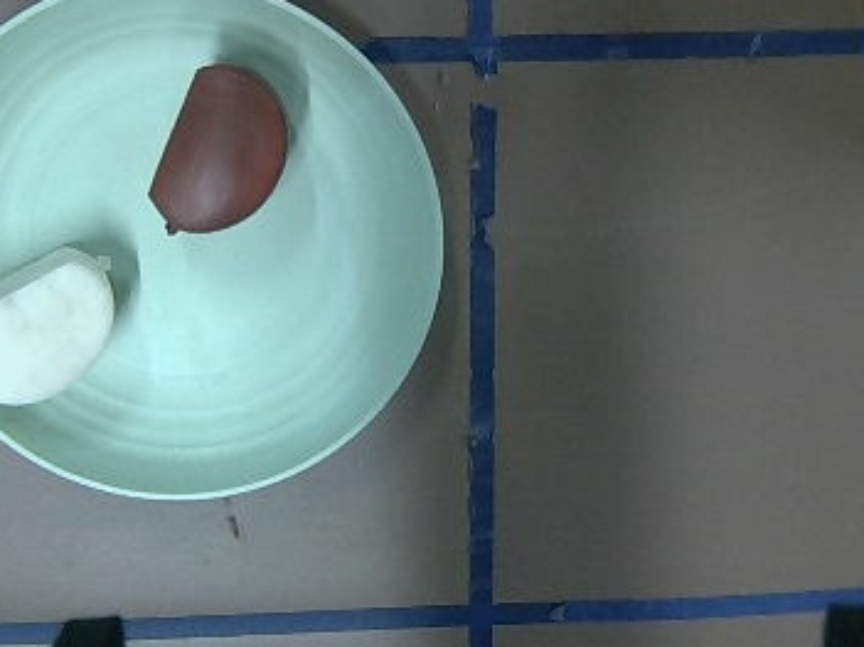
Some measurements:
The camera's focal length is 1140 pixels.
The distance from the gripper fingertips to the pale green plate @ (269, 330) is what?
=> Looks like 0.302 meters.
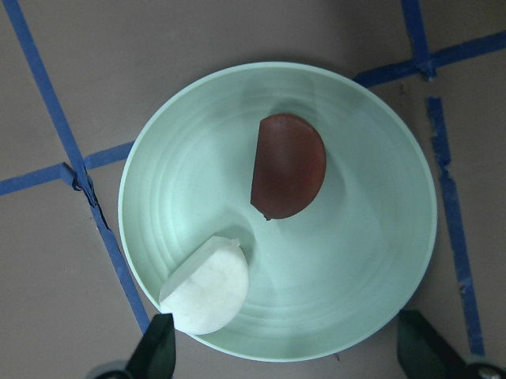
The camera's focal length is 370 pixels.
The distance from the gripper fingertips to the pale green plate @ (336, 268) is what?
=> Looks like 0.108 meters.
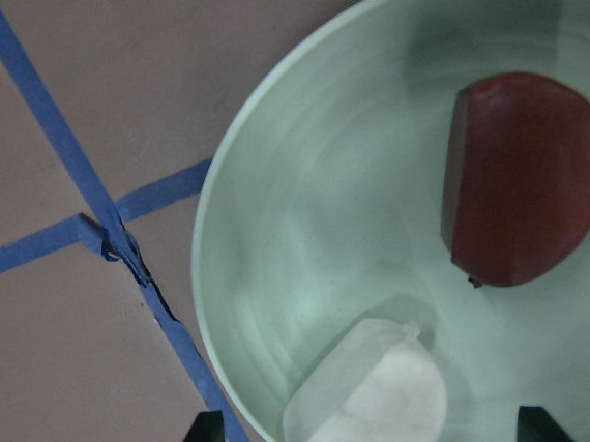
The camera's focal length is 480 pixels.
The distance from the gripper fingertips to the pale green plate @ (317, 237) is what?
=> Looks like 0.067 meters.
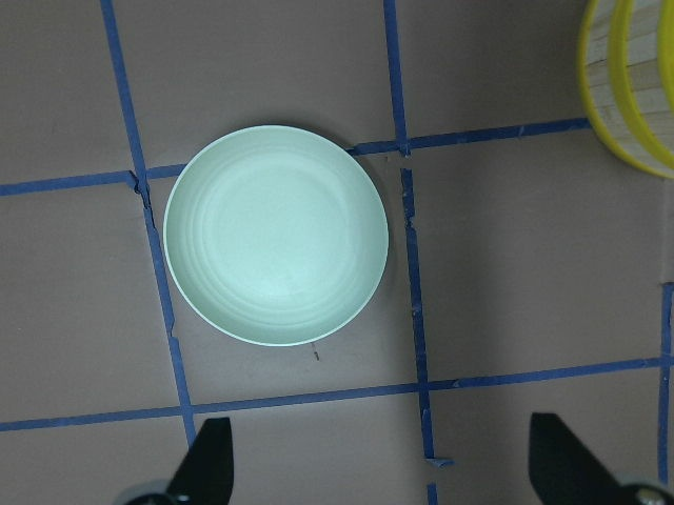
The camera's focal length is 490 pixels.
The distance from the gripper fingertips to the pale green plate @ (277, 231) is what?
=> Looks like 0.317 meters.
